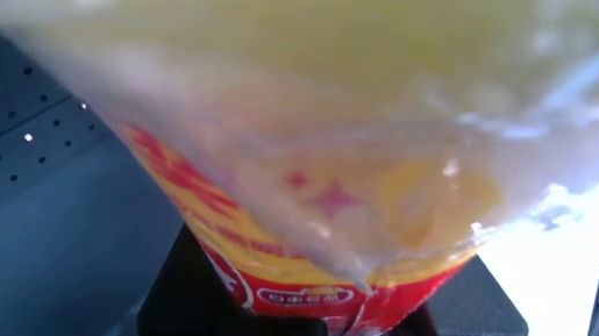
Which is nearer to us in this shot, the spot at column 572, row 264 or the spot at column 35, row 133?
spot at column 35, row 133
What is the direct line distance between the spot at column 73, row 178 and the spot at column 572, row 264, in centimetres? A rough figure will do. Digits only.
50
Estimate how far from the lens the spot at column 11, row 144 is. Report lengths in centimetres. A rough figure will do. Digits only.
28
